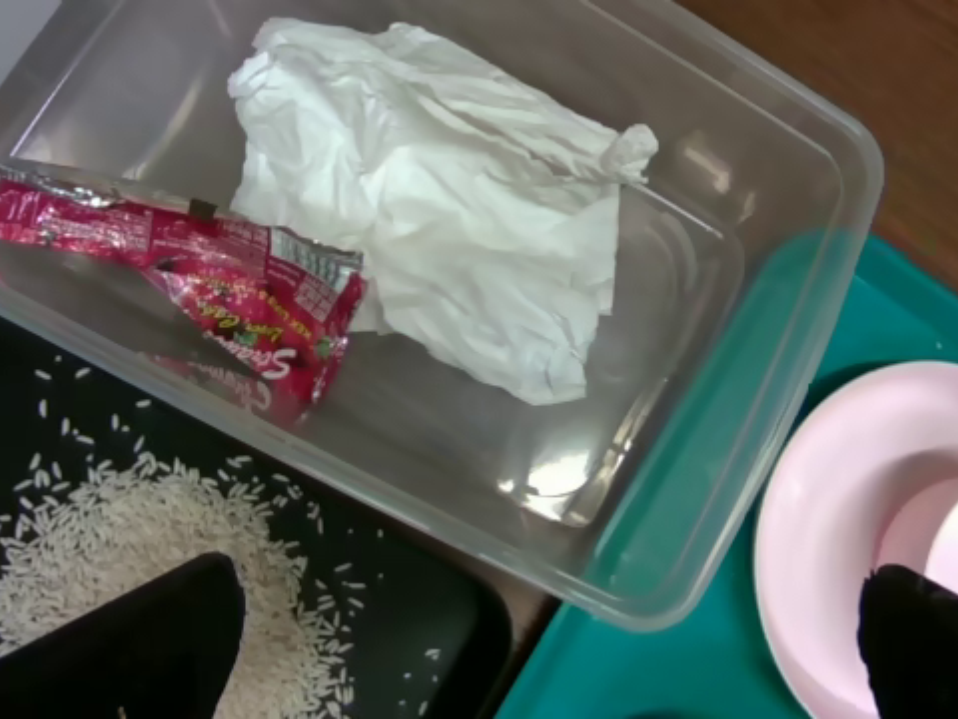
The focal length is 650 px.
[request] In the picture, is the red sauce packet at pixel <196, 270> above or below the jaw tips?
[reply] Above
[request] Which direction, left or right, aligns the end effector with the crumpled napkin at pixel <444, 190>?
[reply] Left
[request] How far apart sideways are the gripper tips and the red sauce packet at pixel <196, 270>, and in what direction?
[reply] Left by 14.1 centimetres
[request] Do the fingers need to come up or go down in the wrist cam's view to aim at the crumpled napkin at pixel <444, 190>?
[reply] Up
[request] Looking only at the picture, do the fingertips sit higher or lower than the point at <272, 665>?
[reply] Higher
